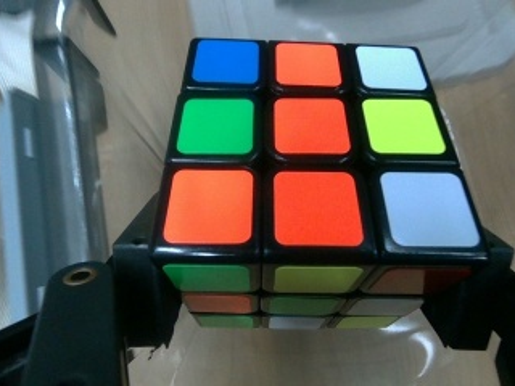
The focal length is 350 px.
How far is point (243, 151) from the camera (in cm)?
7.3
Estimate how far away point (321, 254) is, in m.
0.06
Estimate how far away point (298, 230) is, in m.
0.07
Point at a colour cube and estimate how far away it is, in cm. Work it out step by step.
Location: (319, 229)
Edge pixels: (163, 181), (467, 189)
Size in the image = √((467 − 163)² + (189 − 181)²) = 304 px
True size ≈ 6.1 cm
Distance from the camera = focal length × true size / size in the image = 350 × 6.1 / 304 = 7.0 cm
